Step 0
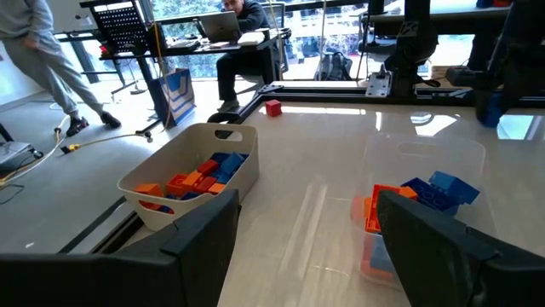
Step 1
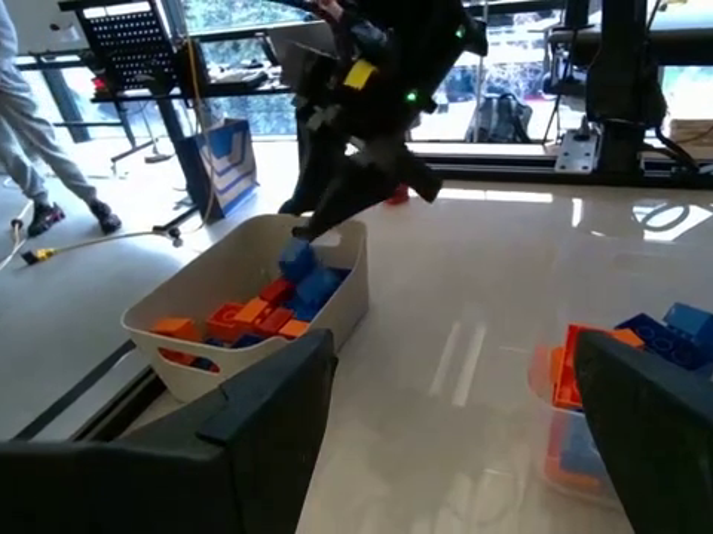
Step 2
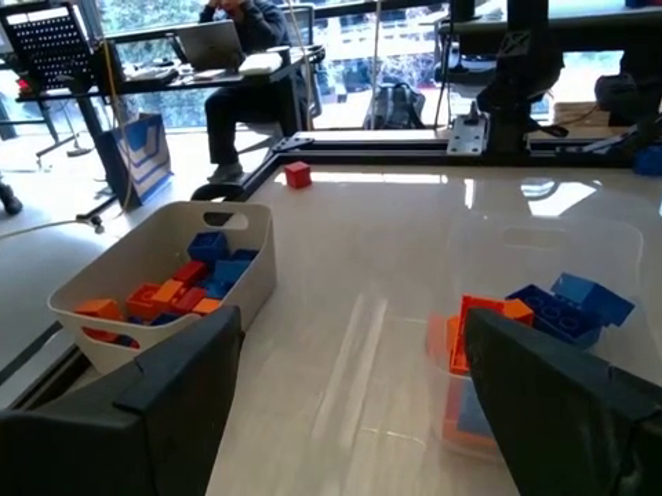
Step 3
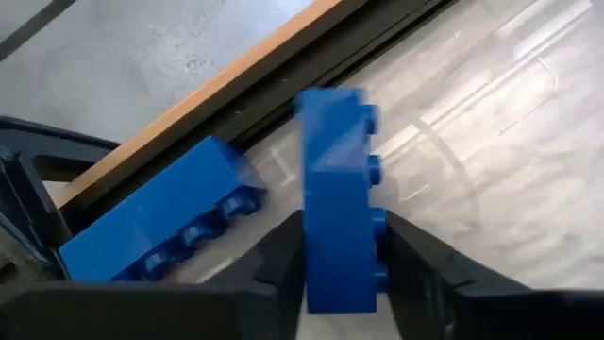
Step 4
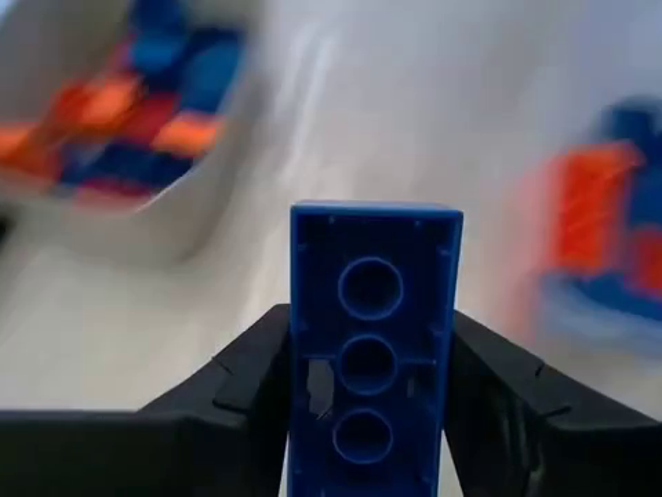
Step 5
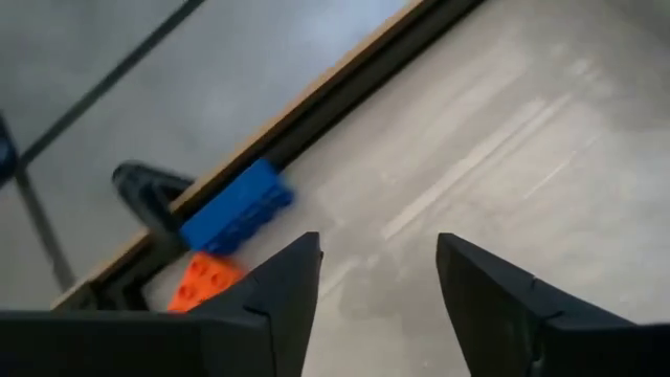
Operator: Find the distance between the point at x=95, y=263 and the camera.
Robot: around 1.25 m
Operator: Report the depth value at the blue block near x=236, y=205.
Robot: around 0.20 m
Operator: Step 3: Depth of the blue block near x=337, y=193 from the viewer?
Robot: around 0.09 m
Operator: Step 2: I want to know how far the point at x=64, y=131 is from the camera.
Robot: around 3.68 m
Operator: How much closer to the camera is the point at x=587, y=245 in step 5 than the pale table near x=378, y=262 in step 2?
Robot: 0.32 m
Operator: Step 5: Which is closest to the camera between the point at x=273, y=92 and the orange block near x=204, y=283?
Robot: the orange block near x=204, y=283
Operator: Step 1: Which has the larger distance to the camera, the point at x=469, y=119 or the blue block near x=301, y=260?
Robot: the point at x=469, y=119
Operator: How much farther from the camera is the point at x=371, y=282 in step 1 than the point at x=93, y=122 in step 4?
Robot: 0.24 m
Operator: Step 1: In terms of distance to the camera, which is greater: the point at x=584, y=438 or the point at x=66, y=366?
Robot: the point at x=66, y=366
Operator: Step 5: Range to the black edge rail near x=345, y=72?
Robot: around 0.22 m
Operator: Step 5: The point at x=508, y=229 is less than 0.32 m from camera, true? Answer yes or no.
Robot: yes
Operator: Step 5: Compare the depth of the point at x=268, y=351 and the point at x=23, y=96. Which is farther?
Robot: the point at x=23, y=96
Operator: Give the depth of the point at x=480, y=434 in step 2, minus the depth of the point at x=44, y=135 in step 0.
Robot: -2.78 m
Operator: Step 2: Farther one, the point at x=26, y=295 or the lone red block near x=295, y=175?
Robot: the point at x=26, y=295
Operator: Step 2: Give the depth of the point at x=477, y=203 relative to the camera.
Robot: around 0.59 m
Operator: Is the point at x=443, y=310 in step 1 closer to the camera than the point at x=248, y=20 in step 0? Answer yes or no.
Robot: yes
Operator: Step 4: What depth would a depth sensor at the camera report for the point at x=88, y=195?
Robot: around 0.26 m
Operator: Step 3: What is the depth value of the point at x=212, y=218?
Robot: around 0.10 m
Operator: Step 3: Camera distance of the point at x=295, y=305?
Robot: around 0.08 m
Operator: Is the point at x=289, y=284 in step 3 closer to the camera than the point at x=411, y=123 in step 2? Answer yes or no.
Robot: yes
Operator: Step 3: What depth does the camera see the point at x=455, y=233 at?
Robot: around 0.11 m
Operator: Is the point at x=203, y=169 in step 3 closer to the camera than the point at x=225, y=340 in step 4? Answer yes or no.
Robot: yes
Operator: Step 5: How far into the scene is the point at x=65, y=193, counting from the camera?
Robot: around 1.36 m
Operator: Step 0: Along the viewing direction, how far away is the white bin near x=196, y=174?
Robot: around 0.45 m
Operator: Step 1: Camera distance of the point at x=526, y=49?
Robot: around 3.07 m
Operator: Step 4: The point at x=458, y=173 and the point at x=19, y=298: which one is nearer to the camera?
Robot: the point at x=19, y=298
